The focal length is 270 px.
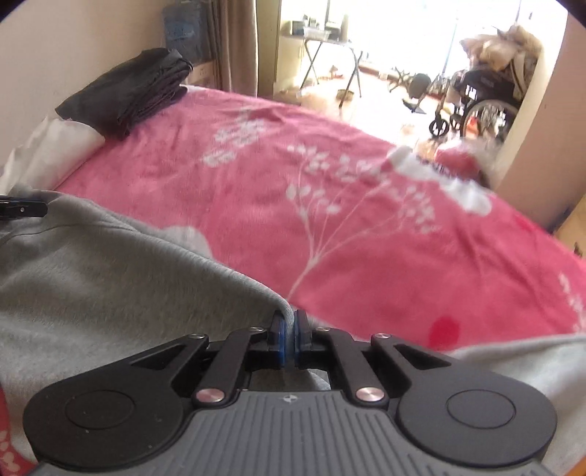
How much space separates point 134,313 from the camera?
172 millimetres

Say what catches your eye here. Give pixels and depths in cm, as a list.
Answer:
- soft grey fleece sweatshirt (110, 278): 18.5 cm

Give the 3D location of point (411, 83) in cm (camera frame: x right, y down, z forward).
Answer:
(80.3, -112.7, 144.8)

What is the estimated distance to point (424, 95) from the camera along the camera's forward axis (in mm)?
1419

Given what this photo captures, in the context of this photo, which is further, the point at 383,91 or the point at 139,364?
the point at 383,91

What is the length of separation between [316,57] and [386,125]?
0.764 meters

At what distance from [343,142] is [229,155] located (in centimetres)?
16.4

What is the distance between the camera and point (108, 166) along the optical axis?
1.085ft

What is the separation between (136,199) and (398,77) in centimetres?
276.8

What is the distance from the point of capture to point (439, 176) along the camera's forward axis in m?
0.350

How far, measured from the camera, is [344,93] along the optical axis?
1727mm

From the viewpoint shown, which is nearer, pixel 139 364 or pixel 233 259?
pixel 139 364

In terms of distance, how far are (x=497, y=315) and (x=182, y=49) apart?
1564mm

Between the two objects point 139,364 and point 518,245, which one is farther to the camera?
point 518,245

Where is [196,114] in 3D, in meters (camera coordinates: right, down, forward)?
(-0.163, -0.238, 0.412)

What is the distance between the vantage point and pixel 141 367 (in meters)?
0.069

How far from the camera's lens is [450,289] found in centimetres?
24.1

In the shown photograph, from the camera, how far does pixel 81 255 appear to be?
20.9 centimetres
